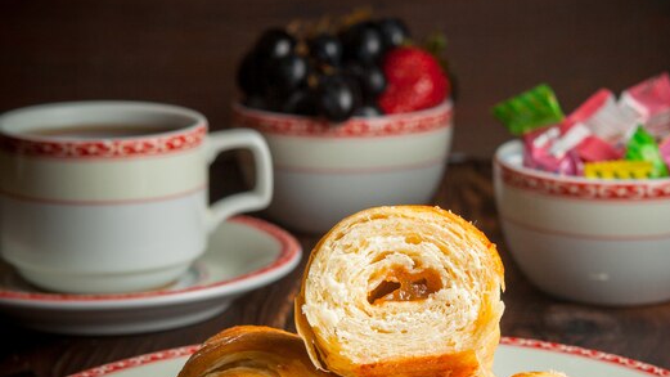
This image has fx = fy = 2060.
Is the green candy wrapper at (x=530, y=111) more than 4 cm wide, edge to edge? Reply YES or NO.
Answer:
NO
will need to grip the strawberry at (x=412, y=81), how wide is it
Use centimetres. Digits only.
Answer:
3.4
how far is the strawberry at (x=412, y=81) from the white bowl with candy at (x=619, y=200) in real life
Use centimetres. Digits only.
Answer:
16.6
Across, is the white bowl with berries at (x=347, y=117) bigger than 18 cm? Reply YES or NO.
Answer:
NO
